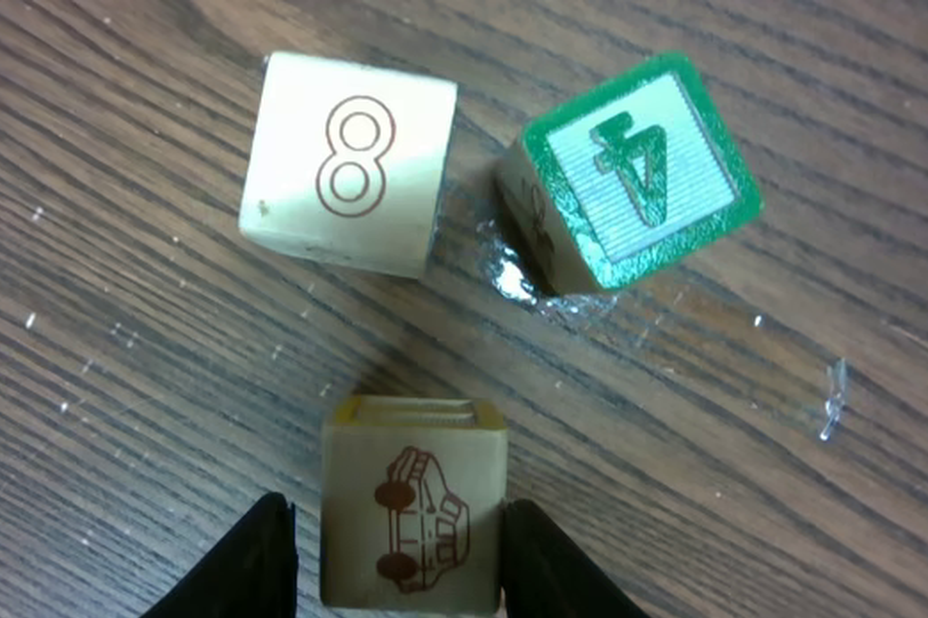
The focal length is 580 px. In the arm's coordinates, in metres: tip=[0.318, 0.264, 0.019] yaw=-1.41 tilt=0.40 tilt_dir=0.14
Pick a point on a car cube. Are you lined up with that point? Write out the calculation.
Car cube: pixel (409, 507)
Spot straight below the gripper: (411, 528)
Offset right in the picture ≈ 0.000 m
Offset up in the picture ≈ 0.007 m
Picture right, in the arm's axes = (cos(yaw), sin(yaw)) = (cos(-1.41), sin(-1.41)) = (0.160, -0.987)
Picture up, in the arm's axes = (-sin(yaw), cos(yaw)) = (0.987, 0.160)
Move = offset right × picture right + offset up × picture up = 0.000 × (0.160, -0.987) + 0.007 × (0.987, 0.160) = (0.007, 0.001) m
New position = tip + move = (0.318, 0.264) + (0.007, 0.001) = (0.325, 0.265) m
Length of the move = √(0.007² + 0.001²) = 0.007 m
Lined up (within 0.02 m)? 0.007 < 0.02, so yes
